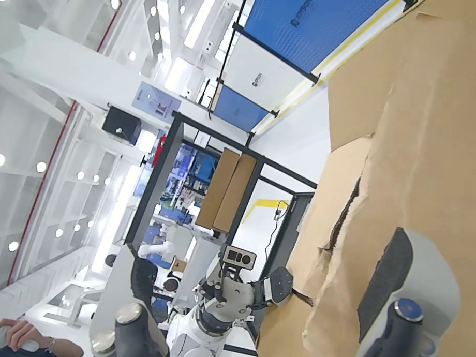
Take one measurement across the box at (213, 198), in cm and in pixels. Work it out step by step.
Actual span: about 29.2 cm
Edges: (202, 226), (232, 151)
Span in pixels = sqrt((232 - 202)^2 + (226 - 151)^2) = 81 px
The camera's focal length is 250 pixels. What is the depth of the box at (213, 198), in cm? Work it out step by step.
Distance from the camera = focal length * actual span / span in pixels = 250 * 29.2 / 81 = 90.1 cm
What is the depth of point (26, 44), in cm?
277.5
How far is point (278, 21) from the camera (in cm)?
201.4
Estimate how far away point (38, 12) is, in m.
2.793
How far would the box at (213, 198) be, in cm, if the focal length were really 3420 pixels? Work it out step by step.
Distance from the camera = focal length * actual span / span in pixels = 3420 * 29.2 / 81 = 1232.9 cm
